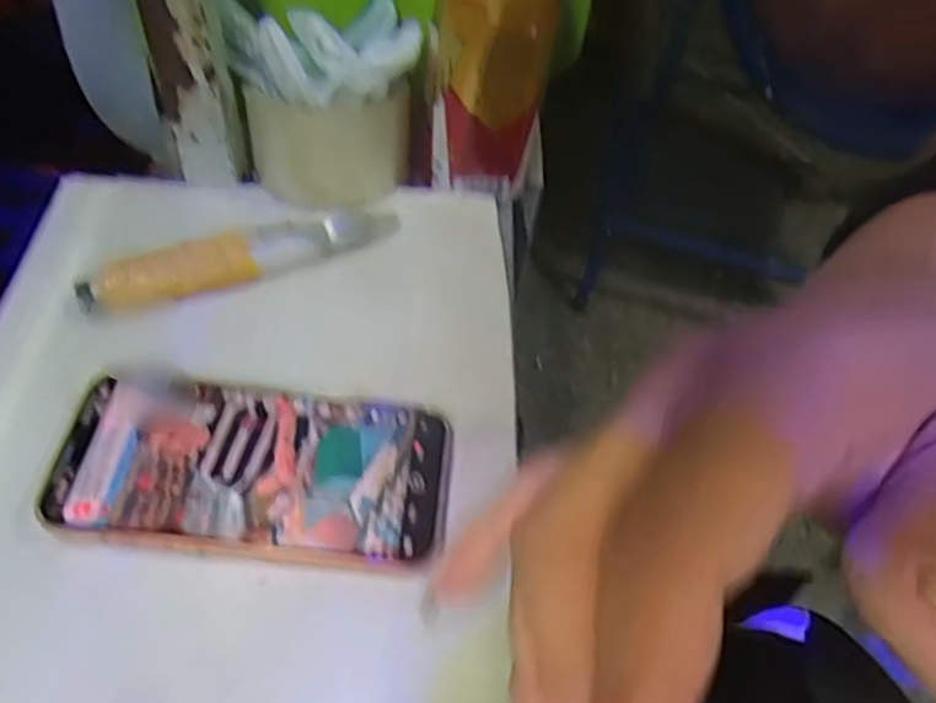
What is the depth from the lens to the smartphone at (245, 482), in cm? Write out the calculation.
Edges: (60, 450), (448, 495)
Physical size across the line of sight: about 17.0 cm
Apparent size = sqrt((448 - 60)^2 + (495 - 450)^2) = 391 px
Focal length: about 760 px
Depth = focal length * physical size / apparent size = 760 * 17.0 / 391 = 33.0 cm
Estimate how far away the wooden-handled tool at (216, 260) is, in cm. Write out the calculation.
Edges: (75, 295), (398, 219)
Physical size across the line of sight: about 17.6 cm
Apparent size = sqrt((398 - 75)^2 + (295 - 219)^2) = 332 px
Depth = focal length * physical size / apparent size = 760 * 17.6 / 332 = 40.3 cm
